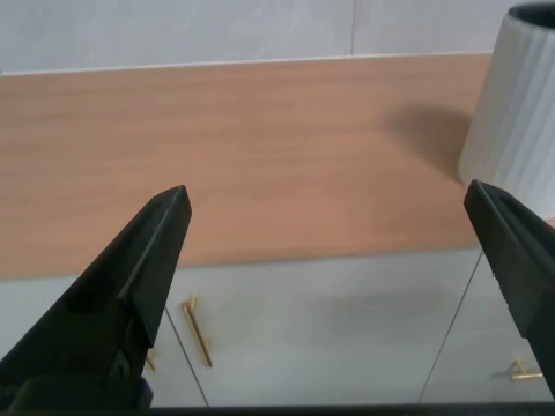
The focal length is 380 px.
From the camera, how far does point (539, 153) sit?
381mm

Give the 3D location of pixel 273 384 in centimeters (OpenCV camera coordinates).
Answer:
(-0.7, 31.9, 67.7)

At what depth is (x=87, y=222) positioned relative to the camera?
0.46 metres

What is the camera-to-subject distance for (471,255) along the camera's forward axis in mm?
441

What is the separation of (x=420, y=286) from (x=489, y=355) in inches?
12.52

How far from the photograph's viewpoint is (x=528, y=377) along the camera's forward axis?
2.288ft

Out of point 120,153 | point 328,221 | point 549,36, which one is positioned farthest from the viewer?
point 120,153

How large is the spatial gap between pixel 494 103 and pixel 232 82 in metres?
0.52

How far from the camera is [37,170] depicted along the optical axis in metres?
0.55

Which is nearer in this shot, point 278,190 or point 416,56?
point 278,190

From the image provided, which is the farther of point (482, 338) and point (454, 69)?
point (454, 69)

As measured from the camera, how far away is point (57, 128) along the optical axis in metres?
0.65

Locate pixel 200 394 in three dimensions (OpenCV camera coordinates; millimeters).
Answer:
(-140, 343, 694)

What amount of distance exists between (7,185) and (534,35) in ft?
2.13

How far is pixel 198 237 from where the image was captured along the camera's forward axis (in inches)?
16.92

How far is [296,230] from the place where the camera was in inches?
16.98

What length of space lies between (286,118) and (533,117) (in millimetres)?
376

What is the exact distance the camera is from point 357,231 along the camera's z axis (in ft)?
1.39

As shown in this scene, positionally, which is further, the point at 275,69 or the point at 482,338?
the point at 275,69

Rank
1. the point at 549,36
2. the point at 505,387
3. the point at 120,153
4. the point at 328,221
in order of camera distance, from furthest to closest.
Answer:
the point at 505,387, the point at 120,153, the point at 328,221, the point at 549,36

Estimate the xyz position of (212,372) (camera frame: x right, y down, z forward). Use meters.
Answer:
(-0.108, 0.274, 0.629)

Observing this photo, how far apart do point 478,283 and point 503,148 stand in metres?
0.18

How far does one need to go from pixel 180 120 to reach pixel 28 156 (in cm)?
23.1
